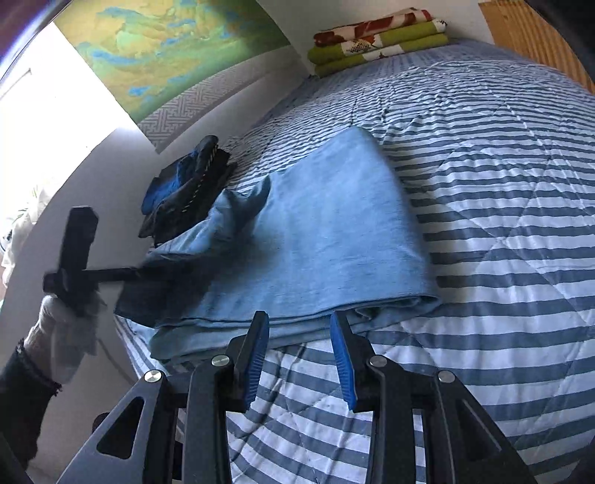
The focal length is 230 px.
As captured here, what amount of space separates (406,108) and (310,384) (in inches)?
18.48

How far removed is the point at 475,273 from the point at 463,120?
283 millimetres

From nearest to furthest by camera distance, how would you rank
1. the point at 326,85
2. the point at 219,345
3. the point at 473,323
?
the point at 473,323
the point at 219,345
the point at 326,85

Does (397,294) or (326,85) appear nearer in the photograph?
(397,294)

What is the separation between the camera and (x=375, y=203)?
0.551 feet

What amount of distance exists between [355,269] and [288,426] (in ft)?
0.431

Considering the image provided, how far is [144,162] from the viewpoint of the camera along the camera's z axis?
0.640 m

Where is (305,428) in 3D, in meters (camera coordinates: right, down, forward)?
(0.008, 0.125, 0.138)

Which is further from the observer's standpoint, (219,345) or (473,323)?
(219,345)

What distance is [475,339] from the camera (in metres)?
0.111

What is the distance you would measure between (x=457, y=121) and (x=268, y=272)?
1.179 ft

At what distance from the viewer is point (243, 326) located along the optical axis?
20.0 cm

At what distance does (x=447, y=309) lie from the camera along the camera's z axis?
0.443 feet

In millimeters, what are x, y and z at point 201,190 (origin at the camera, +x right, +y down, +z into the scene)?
(-218, -162, 487)

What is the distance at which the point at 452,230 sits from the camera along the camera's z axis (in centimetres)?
16.5

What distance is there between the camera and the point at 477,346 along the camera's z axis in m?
0.108

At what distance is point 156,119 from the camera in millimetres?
628
